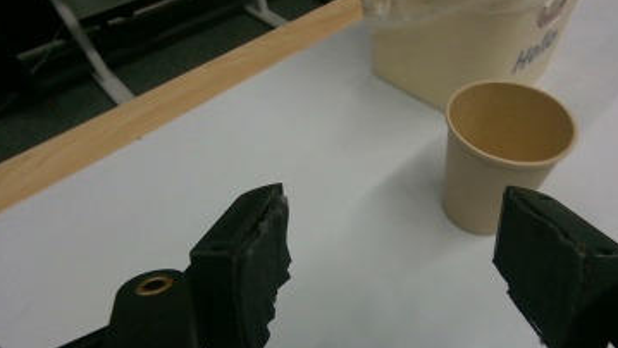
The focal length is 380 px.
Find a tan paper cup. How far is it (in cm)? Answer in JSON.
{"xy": [512, 136], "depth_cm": 25.7}
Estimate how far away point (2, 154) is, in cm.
130.9
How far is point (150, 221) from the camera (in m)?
0.28
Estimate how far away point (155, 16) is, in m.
1.95
